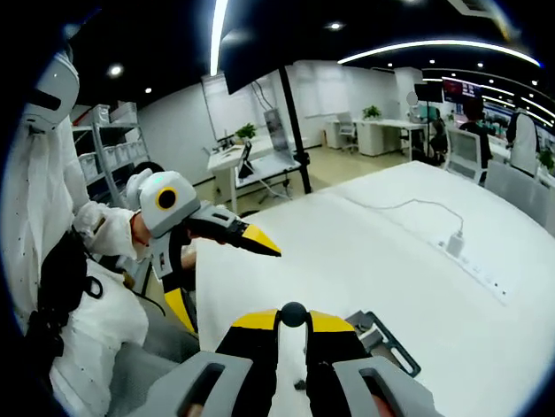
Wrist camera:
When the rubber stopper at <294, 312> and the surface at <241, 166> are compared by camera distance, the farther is the surface at <241, 166>.
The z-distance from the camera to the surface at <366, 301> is 0.29 m.
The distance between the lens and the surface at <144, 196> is 0.17 m.
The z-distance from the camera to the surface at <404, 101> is 4.11 m.
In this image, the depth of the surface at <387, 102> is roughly 4.60 m.
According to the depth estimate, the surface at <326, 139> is 4.79 m from the camera.
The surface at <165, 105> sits 3.36 m from the camera.
